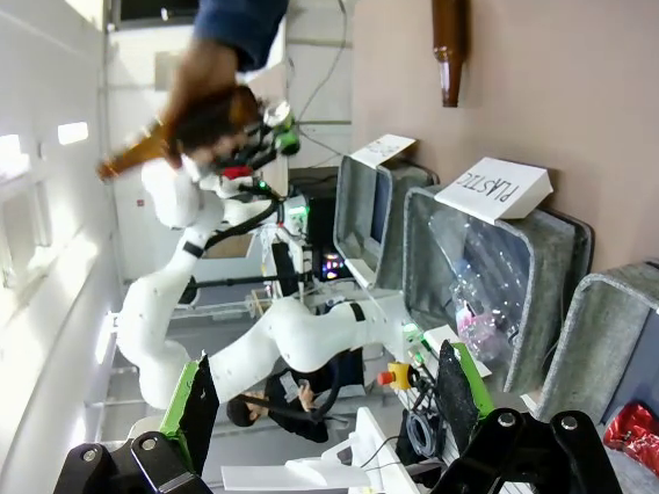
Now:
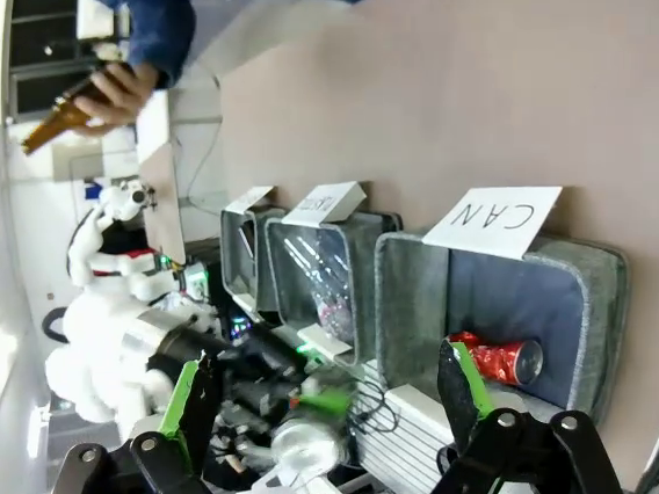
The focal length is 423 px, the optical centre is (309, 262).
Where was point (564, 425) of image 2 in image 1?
on the gripper
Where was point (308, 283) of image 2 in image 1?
[445, 272]
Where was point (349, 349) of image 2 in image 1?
[490, 374]
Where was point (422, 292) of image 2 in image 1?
[606, 343]
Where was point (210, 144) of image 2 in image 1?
[328, 70]
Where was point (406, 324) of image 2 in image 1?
[576, 377]
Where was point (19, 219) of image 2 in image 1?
[114, 125]
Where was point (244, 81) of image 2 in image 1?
[387, 7]
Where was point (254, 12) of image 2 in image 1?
out of view
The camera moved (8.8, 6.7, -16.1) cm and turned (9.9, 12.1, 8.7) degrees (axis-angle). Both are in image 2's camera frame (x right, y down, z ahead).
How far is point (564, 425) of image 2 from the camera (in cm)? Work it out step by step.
Match in image 1: it moves with the camera, so can't triangulate
Depth ≈ 8.9 cm
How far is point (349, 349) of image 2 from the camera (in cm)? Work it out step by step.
Match in image 1: (490, 374)
Lens distortion: too large to triangulate
Depth ≈ 69.0 cm
